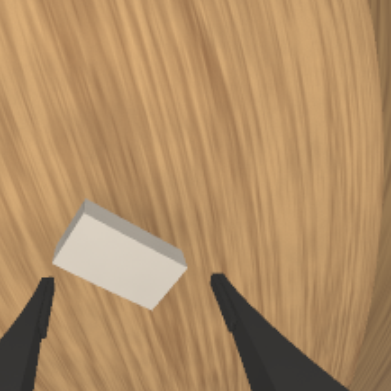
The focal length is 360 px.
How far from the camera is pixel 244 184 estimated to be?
210mm

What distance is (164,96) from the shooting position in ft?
0.59

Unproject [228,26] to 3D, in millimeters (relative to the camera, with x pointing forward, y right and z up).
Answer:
(173, 20, 86)

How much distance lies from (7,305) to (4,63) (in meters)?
0.15

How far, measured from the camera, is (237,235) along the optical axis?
0.22 metres

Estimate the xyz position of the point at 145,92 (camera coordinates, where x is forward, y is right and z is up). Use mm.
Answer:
(177, -24, 52)

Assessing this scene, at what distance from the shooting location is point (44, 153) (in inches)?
6.93

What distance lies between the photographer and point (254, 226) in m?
0.22

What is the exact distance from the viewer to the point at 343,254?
251 millimetres

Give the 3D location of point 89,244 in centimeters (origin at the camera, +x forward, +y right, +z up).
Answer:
(18.1, -5.5, -2.5)

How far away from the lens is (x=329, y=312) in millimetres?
273

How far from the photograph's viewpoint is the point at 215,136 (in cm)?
19.5

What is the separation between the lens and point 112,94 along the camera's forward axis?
17.3 centimetres
